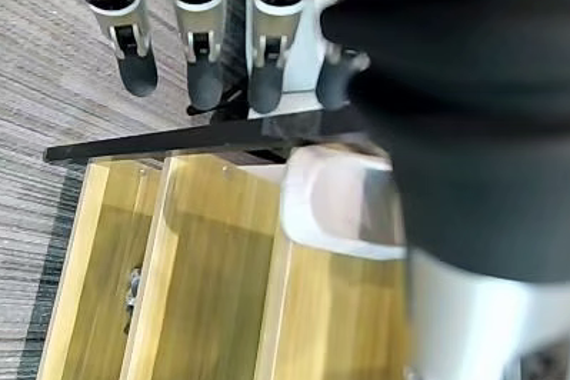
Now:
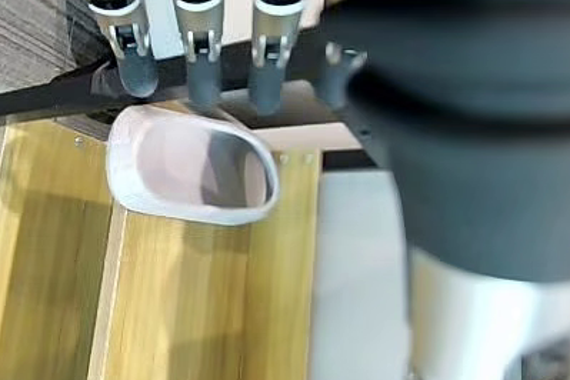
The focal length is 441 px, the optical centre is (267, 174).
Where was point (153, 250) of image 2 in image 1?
[308, 278]
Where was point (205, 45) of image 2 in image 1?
on the gripper
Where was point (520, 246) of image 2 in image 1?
on the gripper
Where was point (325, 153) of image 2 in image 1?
hidden
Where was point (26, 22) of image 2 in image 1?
[169, 57]
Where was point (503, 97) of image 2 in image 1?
on the gripper
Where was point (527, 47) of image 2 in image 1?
on the gripper
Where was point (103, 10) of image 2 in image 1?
on the gripper
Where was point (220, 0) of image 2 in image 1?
on the gripper
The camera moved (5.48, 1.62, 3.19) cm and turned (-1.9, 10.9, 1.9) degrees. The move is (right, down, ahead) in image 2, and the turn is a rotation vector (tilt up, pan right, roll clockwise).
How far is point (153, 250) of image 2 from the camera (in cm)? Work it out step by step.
Match in image 1: (308, 278)
Lens distortion: small
With the camera's turn undone = (308, 278) rotated by (1.9, -10.9, -1.9) degrees = (227, 263)
Disparity in x = 227 - 153 = 74 px
Pixels from centre = 227 - 267 = -40 px
Depth = (focal length × move right - pixels from centre × move ahead) / disparity = (441 × 5.48 - (-40) × 3.19) / 74 = (2416.68 - (-127.6)) / 74 = 2544.28 / 74 = 34.4 cm
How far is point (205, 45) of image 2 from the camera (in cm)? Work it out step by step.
Match in image 1: it moves with the camera, so can't triangulate
Depth ≈ 14.4 cm
